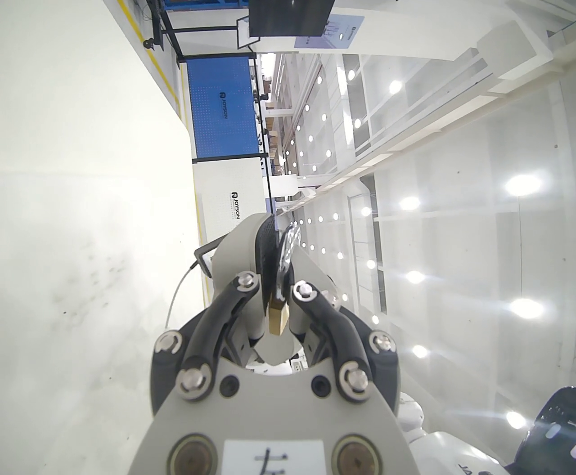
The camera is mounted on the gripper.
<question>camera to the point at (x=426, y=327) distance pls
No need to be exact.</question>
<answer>It's 4.44 metres away.</answer>
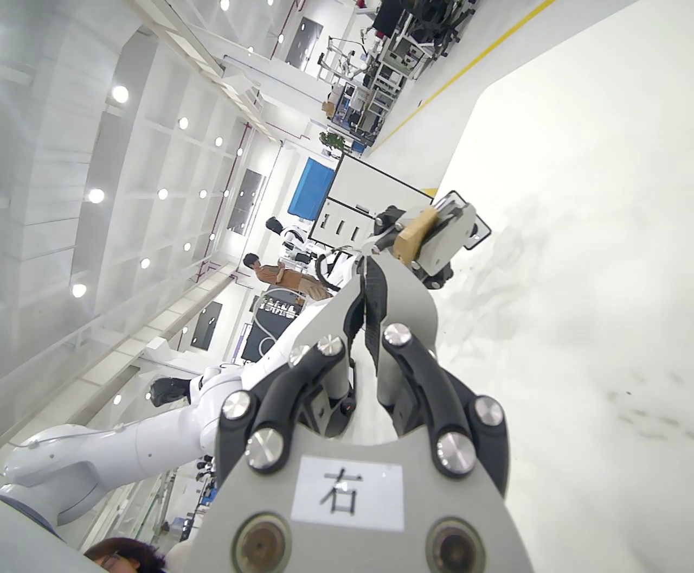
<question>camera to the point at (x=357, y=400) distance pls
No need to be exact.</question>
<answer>It's 0.58 metres away.</answer>
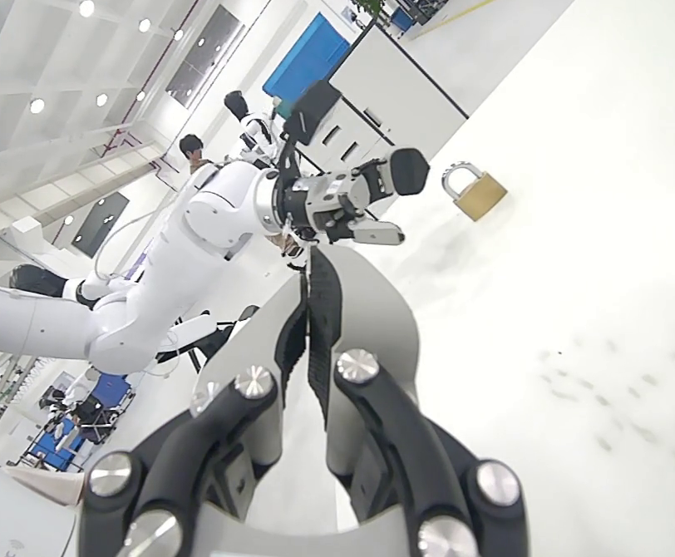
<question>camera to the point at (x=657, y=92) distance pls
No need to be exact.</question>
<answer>It's 0.31 metres away.</answer>
